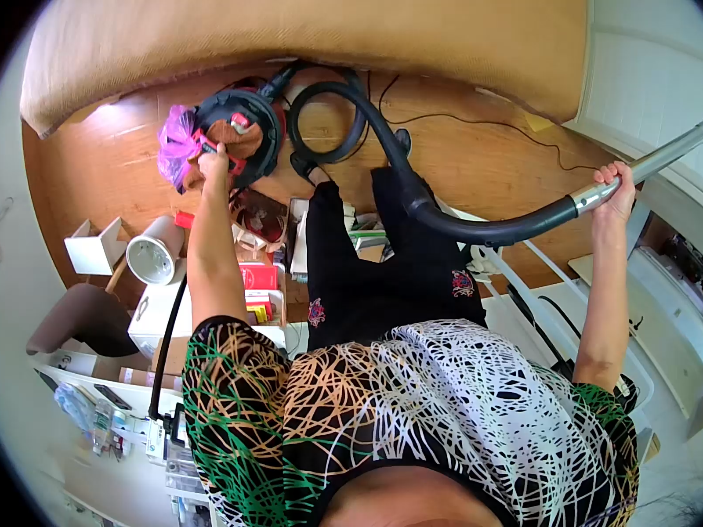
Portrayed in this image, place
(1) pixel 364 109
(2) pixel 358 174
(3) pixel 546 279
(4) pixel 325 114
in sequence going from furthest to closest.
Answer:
(3) pixel 546 279 → (2) pixel 358 174 → (4) pixel 325 114 → (1) pixel 364 109

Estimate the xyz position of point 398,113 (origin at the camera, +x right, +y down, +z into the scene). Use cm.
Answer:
(18.9, -64.0, 100.6)

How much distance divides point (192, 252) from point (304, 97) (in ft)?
2.39

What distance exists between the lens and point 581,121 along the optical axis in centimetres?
96.4

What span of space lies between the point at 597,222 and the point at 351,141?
72.3 centimetres

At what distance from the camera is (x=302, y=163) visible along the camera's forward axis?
1.03 meters

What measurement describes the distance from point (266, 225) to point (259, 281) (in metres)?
0.26

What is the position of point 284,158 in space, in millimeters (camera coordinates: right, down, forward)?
(-302, -457, 1096)

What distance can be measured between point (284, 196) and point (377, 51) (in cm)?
79.9

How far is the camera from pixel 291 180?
117.5 cm

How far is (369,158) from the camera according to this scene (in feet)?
3.61

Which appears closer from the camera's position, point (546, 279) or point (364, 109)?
point (364, 109)

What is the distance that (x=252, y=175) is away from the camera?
74.8 cm

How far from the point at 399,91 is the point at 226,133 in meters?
0.78

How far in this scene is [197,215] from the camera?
0.39 m

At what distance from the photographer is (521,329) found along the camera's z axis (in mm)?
1263

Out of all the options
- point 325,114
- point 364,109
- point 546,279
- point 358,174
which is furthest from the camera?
point 546,279

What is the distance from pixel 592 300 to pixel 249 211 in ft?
3.40

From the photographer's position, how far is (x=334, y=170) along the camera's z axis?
116.0 centimetres

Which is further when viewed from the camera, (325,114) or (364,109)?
(325,114)

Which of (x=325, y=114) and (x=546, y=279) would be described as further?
(x=546, y=279)

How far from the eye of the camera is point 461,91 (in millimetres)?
965

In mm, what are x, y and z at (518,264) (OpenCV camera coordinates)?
(1196, 13, 1666)
